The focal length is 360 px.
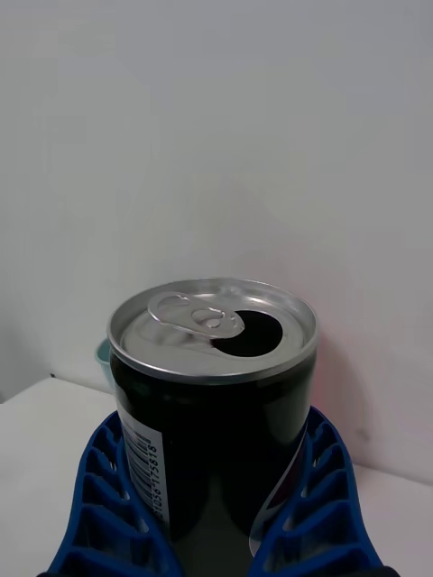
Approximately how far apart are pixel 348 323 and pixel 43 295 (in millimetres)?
715

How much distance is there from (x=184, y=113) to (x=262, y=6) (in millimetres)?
138

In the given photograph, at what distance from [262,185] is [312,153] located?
0.223ft

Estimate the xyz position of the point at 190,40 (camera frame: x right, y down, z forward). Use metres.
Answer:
(-0.025, -0.283, 0.395)

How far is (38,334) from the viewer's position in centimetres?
95.5

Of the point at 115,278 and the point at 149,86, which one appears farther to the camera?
the point at 115,278

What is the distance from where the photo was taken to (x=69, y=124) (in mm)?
566

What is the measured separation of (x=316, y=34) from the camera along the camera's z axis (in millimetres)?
322

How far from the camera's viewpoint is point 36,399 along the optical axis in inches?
35.56

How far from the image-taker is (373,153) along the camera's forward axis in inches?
13.00

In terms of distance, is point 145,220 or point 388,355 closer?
point 388,355

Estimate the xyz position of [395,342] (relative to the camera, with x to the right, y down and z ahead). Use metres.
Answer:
(0.200, 0.056, 0.385)

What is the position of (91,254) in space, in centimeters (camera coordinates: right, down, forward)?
(-22.8, -6.9, 66.6)

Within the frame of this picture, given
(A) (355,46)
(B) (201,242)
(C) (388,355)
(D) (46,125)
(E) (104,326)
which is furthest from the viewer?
(E) (104,326)

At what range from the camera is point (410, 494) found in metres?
0.421

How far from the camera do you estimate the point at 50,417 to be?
0.802 m

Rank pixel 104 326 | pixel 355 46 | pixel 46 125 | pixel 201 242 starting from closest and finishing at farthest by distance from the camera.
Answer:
pixel 355 46 < pixel 201 242 < pixel 46 125 < pixel 104 326

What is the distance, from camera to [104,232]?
0.616 m

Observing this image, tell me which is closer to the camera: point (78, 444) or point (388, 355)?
point (388, 355)

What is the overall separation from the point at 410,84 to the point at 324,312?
0.787 feet

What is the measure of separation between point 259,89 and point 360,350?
311mm

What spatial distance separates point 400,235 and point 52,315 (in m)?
0.781

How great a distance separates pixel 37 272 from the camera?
2.706 feet
